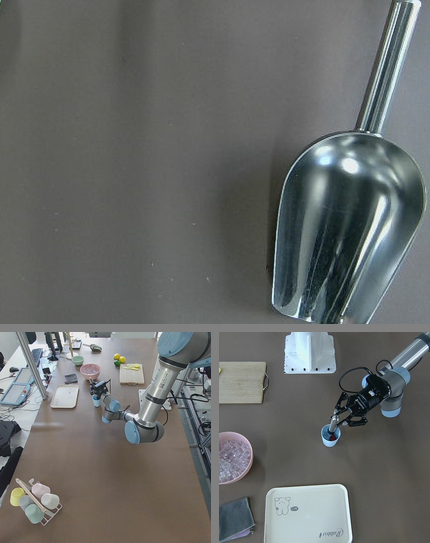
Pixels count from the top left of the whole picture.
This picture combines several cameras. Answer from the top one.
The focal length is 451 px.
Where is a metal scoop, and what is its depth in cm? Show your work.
Pixel: (348, 233)
Edge pixels: (312, 143), (423, 183)
Apparent span = √((423 − 312)² + (183 − 143)²) = 118 px
Actual span ≈ 7.8 cm
Distance = focal length × actual span ÷ apparent span = 451 × 7.8 ÷ 118 = 29.8 cm
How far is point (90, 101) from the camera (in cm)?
35.2
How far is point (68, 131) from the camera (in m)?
0.350
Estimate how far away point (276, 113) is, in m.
0.351
